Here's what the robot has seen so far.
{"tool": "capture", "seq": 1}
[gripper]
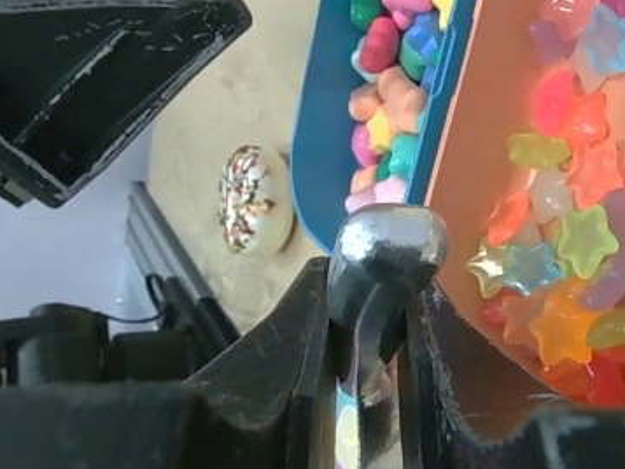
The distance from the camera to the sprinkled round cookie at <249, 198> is 40.9 cm.
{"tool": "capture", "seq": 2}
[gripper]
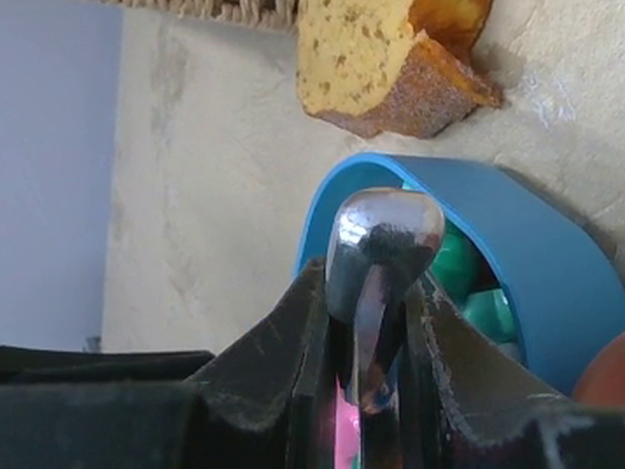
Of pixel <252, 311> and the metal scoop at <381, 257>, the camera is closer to the metal scoop at <381, 257>.
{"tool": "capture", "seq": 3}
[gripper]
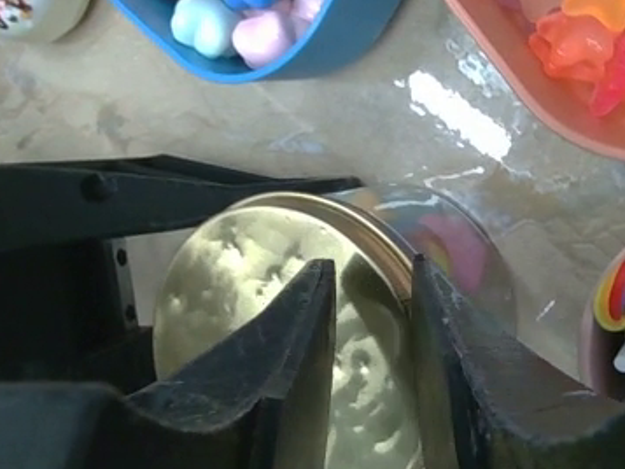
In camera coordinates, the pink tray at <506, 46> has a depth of 15.7 cm.
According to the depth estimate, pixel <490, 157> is 20.0 cm from the camera.
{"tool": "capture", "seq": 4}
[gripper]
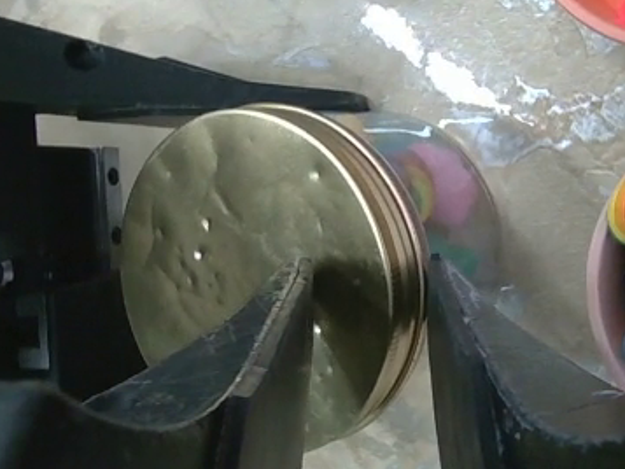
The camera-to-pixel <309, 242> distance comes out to 14.8 cm.
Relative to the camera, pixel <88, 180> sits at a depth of 22.6 cm.
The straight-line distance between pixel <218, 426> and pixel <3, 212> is 13.2 cm.
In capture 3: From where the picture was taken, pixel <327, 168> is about 23.3 cm away.
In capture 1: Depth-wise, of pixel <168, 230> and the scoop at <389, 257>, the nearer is the scoop at <389, 257>.
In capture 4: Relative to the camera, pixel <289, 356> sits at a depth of 10.4 cm.
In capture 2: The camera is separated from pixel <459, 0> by 19.1 cm.
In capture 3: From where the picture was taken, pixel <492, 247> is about 20.4 cm away.
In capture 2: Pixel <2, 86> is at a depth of 59.5 cm.
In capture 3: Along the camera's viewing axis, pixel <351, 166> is 22.8 cm out.
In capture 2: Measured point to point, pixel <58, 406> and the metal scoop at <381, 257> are 6.0 cm apart.
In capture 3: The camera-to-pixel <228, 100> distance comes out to 25.1 cm.
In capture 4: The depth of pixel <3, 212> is 17.6 cm.
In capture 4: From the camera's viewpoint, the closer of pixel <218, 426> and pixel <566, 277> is pixel <218, 426>.
